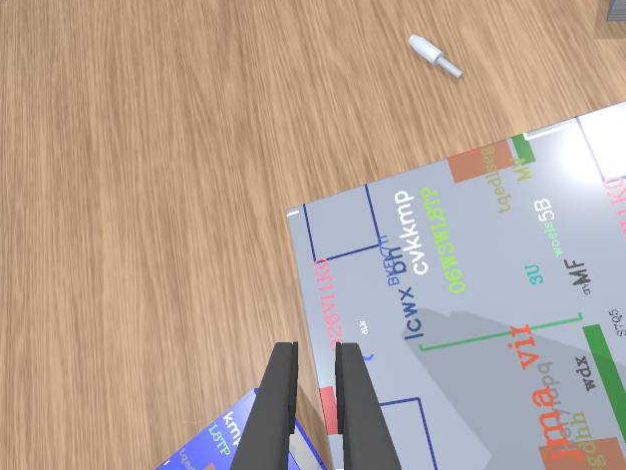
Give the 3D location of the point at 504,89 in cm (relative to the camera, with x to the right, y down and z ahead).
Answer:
(10.8, -8.2, 23.8)

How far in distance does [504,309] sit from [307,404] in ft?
0.430

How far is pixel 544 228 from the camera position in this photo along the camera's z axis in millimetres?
153

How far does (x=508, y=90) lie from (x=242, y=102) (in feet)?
0.566

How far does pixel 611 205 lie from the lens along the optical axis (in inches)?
5.79

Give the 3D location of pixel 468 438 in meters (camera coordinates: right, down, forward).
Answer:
(0.054, 0.071, 0.147)

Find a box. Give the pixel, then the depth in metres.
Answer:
[486,301], 0.154 metres

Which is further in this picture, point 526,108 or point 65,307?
point 65,307

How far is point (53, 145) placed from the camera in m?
0.361

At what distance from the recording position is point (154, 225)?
0.997ft

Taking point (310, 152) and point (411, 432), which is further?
point (310, 152)

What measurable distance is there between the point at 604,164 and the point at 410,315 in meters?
0.088

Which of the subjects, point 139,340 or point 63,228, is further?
point 63,228

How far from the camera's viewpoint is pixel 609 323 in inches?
5.50

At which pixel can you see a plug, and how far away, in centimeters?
(433, 54), 24.9 centimeters

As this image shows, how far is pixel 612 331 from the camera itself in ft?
0.456

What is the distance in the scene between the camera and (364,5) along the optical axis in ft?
0.927

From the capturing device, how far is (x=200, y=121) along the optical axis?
31.0 cm

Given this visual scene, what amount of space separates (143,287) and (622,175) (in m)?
0.277
